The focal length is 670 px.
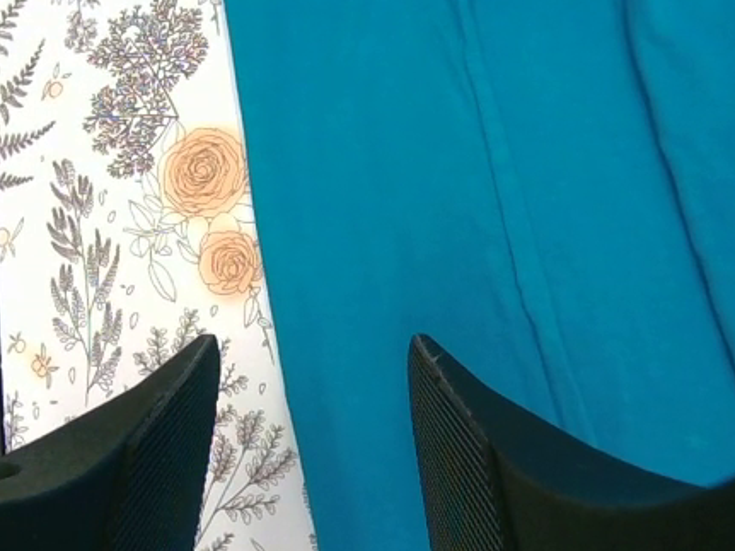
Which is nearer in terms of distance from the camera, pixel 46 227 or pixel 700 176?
pixel 700 176

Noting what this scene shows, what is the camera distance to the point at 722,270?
229 millimetres

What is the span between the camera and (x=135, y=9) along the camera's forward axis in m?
0.30

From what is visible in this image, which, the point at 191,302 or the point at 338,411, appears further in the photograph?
the point at 191,302

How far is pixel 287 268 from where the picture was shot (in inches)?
10.30

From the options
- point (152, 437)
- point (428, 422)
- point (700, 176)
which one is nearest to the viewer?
point (152, 437)

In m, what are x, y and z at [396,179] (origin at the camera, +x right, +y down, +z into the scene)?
(0.011, -0.036, 0.258)

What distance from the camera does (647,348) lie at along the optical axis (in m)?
0.23

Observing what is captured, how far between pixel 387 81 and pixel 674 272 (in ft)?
0.41

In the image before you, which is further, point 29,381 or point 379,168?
point 29,381

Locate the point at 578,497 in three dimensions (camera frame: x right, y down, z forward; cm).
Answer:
(2.0, 2.1, 6.4)

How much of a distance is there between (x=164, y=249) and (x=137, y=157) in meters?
0.04

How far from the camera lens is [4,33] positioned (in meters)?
0.31

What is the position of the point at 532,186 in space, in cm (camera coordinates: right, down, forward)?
(6.0, -3.2, 24.7)

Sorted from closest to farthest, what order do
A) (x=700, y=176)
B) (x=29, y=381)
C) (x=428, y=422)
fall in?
(x=428, y=422), (x=700, y=176), (x=29, y=381)

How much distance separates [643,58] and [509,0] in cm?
5.4

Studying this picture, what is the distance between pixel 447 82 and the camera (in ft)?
0.85

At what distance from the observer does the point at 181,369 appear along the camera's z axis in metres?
0.12

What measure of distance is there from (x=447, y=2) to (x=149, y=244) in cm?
15.6

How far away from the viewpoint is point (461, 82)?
257mm

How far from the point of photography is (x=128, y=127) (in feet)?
0.95

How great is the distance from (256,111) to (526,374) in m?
0.15

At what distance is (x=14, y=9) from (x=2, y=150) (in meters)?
0.07
